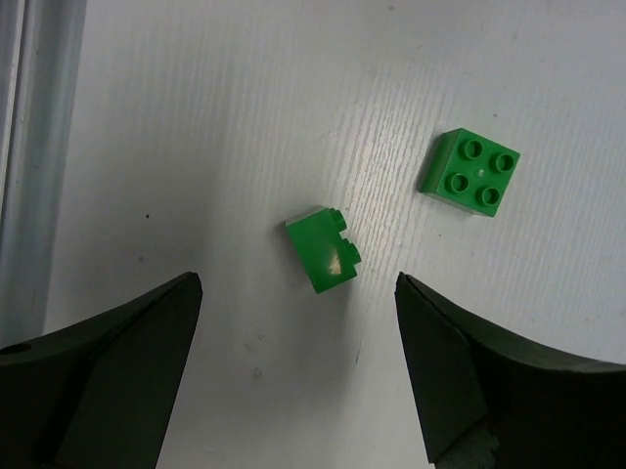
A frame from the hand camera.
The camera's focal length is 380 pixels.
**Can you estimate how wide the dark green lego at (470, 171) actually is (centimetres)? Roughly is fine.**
Approximately 4 centimetres

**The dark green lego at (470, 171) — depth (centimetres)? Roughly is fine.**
Approximately 17 centimetres

